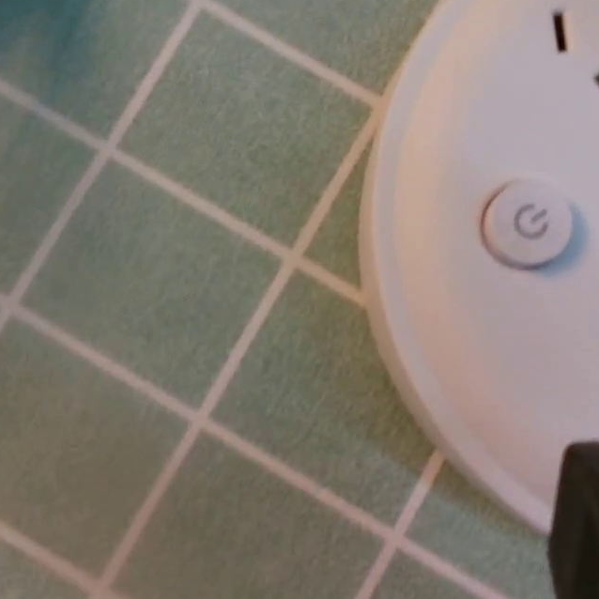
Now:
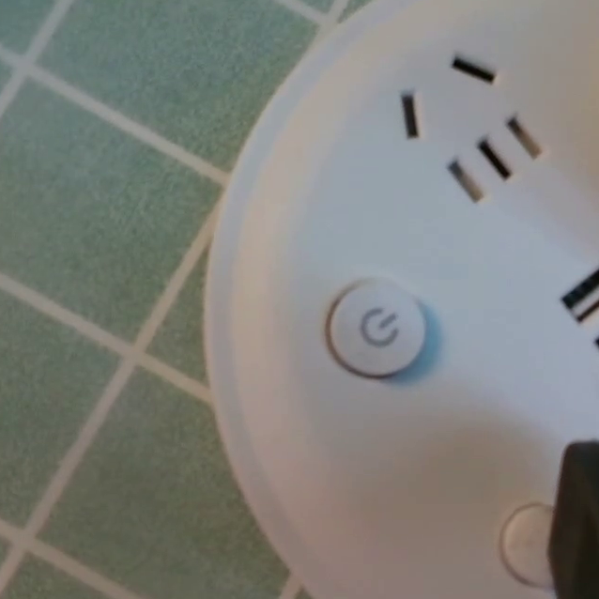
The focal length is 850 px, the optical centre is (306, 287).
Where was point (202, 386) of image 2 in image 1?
[353, 287]
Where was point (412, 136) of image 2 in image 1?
[561, 50]
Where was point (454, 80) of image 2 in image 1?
out of view
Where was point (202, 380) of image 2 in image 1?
[354, 281]
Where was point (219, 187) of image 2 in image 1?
[369, 107]
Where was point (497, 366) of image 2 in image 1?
out of view
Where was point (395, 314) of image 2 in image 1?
[546, 210]
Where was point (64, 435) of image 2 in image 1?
[233, 326]
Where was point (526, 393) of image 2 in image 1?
out of view
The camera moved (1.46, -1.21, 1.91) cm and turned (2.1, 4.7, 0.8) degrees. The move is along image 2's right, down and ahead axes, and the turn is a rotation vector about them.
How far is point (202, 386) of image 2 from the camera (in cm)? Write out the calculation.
In image 1: (353, 287)
Lens distortion: small
Corrected for the turn = (353, 287) rotated by (-2.1, -4.7, -0.8) degrees = (283, 318)
Parallax in x = 283 - 202 = 81 px
Pixels from centre = 283 - 306 = -23 px
Depth = (focal length · move right - pixels from centre · move ahead) / parallax = (850 · 1.46 - (-23) · 1.91) / 81 = (1241 - (-43.93)) / 81 = 1284.93 / 81 = 15.9 cm
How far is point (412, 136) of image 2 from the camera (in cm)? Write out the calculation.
In image 1: (561, 50)
Lens distortion: small
Corrected for the turn = (561, 50) rotated by (-2.1, -4.7, -0.8) degrees = (482, 85)
Parallax in x = 482 - 412 = 70 px
Pixels from centre = 482 - 306 = 176 px
Depth = (focal length · move right - pixels from centre · move ahead) / parallax = (850 · 1.46 - 176 · 1.91) / 70 = (1241 - 336.16) / 70 = 904.84 / 70 = 12.9 cm
